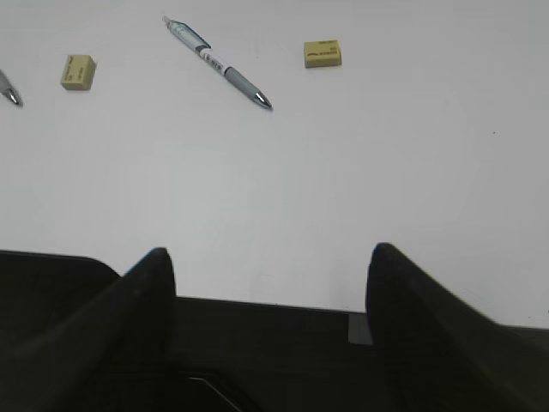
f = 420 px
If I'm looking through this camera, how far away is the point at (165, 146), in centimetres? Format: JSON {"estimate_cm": 36.6}
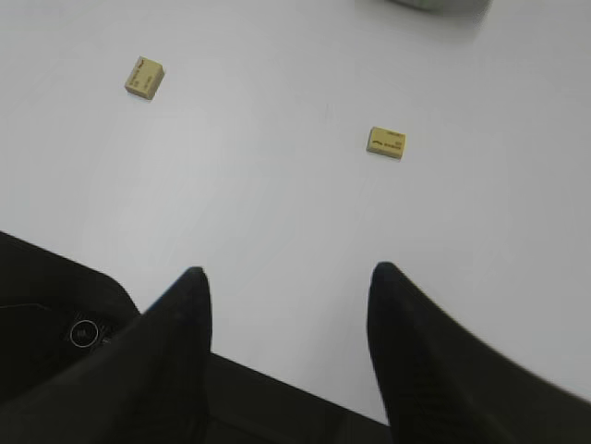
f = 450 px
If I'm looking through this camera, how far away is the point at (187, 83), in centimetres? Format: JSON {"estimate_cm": 41.6}
